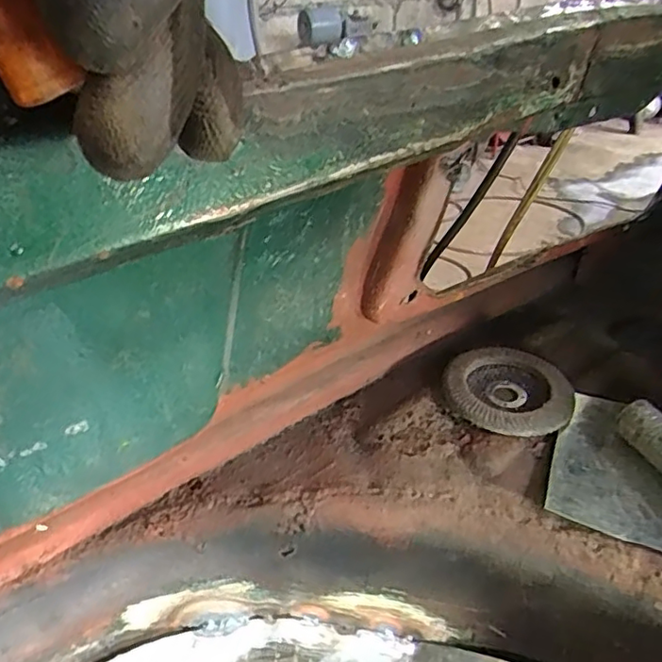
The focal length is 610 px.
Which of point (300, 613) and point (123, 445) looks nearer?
point (123, 445)

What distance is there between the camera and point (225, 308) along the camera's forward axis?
28.9cm

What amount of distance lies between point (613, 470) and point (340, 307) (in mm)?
189

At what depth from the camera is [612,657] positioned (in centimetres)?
34.5

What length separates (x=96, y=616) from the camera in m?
0.358

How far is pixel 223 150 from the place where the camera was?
0.127 m

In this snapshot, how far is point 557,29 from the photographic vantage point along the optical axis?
0.794 feet

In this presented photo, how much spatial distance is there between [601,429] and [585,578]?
4.17 inches

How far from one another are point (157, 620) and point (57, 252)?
0.310 m

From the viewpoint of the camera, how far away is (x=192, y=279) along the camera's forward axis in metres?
0.257

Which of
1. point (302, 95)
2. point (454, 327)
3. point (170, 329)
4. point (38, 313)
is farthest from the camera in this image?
point (454, 327)

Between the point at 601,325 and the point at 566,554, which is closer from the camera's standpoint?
the point at 566,554

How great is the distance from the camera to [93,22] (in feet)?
0.304

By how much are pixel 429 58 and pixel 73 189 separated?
124 mm

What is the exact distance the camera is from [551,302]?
20.36 inches

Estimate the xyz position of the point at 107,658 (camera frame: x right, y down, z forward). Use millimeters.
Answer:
(-139, 204, 377)

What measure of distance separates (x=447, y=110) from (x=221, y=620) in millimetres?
334

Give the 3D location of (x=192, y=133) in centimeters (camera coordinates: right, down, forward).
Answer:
(-2.8, -4.1, 12.5)

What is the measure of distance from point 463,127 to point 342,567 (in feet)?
0.874

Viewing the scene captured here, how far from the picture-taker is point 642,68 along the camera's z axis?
0.288 m

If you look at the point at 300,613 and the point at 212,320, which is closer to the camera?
the point at 212,320

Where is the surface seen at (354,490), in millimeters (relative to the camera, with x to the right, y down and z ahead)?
(14, 95, 361)

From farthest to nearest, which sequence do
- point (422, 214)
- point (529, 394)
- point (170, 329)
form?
1. point (529, 394)
2. point (422, 214)
3. point (170, 329)
